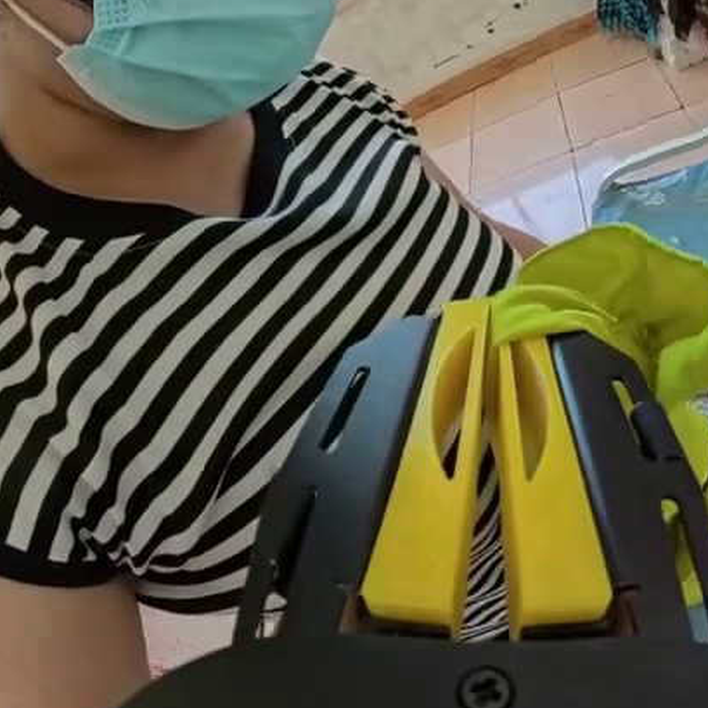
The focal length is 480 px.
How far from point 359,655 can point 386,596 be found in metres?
0.013

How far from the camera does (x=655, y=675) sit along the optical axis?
41 mm

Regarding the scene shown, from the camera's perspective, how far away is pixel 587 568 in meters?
0.059

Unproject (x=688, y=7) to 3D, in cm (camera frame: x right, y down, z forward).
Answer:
(189.6, -211.6, 195.1)

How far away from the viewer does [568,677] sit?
44 mm

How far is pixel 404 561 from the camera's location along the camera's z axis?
0.067 meters

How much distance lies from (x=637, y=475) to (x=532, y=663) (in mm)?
38

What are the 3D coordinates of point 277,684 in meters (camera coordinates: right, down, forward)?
(-0.011, 0.039, 0.051)

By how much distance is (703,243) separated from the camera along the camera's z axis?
1186 mm

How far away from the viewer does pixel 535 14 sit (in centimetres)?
330.6

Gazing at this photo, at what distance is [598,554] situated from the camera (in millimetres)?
61

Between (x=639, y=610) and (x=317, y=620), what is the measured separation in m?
0.044

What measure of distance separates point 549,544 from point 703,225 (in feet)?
5.316

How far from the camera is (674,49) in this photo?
2173 mm

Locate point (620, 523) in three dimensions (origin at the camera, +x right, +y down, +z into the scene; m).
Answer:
(0.039, 0.027, 0.063)

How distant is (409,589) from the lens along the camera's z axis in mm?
64
